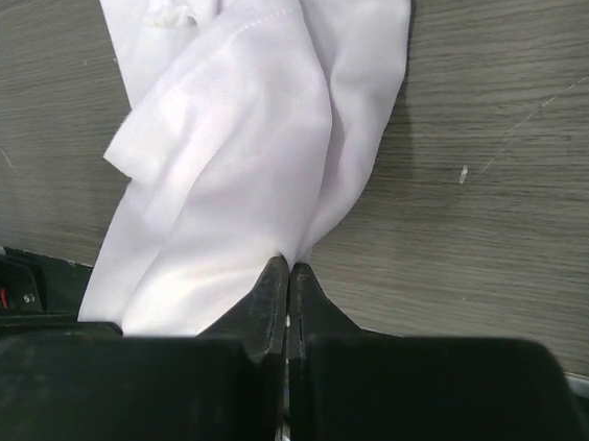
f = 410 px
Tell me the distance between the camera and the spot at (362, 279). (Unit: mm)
236 mm.

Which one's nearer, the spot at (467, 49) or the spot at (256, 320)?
The spot at (256, 320).

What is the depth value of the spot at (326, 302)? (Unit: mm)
100 mm.

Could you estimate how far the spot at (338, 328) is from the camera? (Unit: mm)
84 mm.

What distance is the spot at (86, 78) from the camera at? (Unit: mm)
307 mm.

